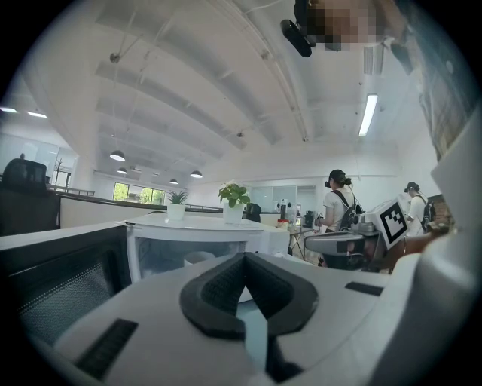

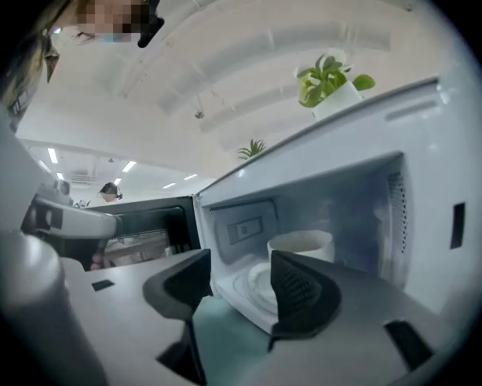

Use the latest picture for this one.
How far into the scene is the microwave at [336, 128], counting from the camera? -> roughly 0.06 metres
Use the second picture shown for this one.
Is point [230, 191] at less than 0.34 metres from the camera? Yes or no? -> yes
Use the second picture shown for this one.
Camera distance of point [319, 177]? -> roughly 0.07 metres
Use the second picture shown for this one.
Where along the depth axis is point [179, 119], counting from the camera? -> roughly 2.61 metres
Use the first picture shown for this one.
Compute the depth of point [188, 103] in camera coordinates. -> roughly 2.37 metres
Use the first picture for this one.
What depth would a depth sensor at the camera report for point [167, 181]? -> roughly 5.08 metres
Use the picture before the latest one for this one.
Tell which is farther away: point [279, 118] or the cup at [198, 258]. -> point [279, 118]
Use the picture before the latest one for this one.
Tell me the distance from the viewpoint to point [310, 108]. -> roughly 2.05 metres
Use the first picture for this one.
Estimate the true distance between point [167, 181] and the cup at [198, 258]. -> roughly 6.03 metres
